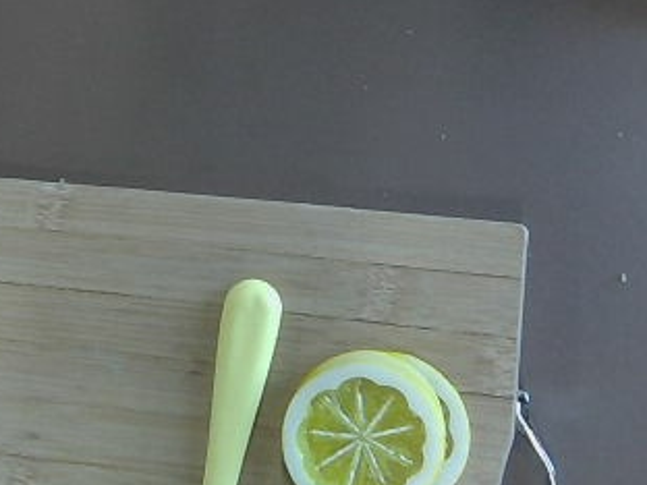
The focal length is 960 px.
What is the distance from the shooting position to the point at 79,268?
375 millimetres

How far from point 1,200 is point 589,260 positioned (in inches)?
9.18

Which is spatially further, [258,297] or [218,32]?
[218,32]

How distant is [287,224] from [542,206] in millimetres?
100

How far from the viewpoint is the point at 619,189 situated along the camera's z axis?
0.38 meters

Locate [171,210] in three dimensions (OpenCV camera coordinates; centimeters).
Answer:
(-6.0, -1.3, 37.4)

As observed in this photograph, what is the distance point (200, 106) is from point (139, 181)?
4.0 cm

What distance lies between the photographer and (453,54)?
0.38m

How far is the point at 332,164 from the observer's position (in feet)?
1.27

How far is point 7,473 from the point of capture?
0.38m

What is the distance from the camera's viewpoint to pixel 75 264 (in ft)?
1.23

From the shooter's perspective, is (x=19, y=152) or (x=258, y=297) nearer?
(x=258, y=297)

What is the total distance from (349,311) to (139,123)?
0.12m

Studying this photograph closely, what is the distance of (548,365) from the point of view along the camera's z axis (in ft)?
1.26

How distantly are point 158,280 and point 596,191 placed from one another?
174 millimetres

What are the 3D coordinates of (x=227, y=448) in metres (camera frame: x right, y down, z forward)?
(-0.036, 0.077, 0.365)

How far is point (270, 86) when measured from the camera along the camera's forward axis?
387 millimetres

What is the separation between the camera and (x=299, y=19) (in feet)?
1.27

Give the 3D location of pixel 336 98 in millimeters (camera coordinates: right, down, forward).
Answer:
(5, -58, 387)
